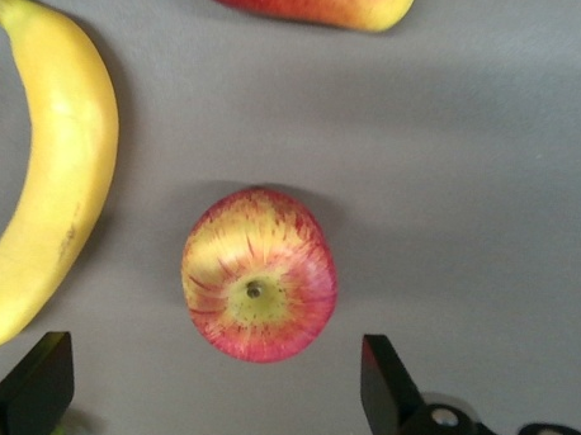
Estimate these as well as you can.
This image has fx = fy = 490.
**With the origin at the apple @ (259,292) and x increasing to the right in the image, is the banana @ (41,194)'s x coordinate negative or positive?**
negative

**Reading the scene left to right like a line of text, which comes first, the apple @ (259,292) or the banana @ (41,194)?**
the banana

**In standard image coordinates, where y grows downward, which of the banana @ (41,194) or the apple @ (259,292) has the smaller y value?**
the banana

**With pixel rows counted downward from the top edge, which has the smaller row number, the banana @ (41,194) or the apple @ (259,292)?**
the banana

